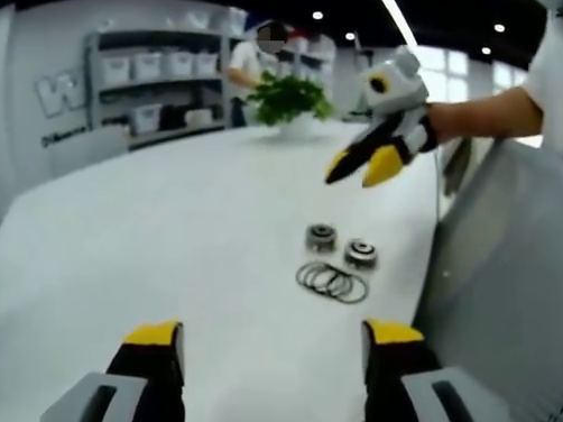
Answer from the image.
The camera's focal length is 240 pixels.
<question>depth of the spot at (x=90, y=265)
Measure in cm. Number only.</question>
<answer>25.0</answer>
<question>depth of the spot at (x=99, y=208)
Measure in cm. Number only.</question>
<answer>41.7</answer>
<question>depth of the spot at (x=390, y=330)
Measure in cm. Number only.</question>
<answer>9.0</answer>
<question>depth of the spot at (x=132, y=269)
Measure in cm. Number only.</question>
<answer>25.1</answer>
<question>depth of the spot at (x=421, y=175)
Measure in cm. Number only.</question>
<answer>60.1</answer>
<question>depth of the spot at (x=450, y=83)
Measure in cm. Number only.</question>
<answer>341.1</answer>
